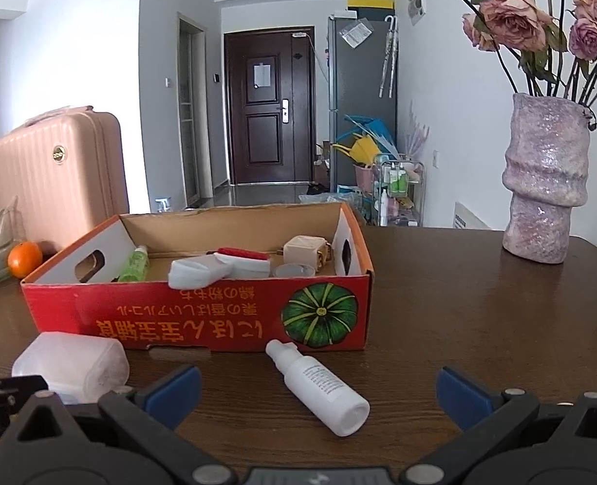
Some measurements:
(1) Which lies at the greater depth: the point at (172,17) or the point at (39,411)?
Solution: the point at (172,17)
(2) What distance separates the point at (472,158) from the camera?
Solution: 1.26 meters
(3) Quick one: depth of the point at (461,37)?
Solution: 1.23 meters
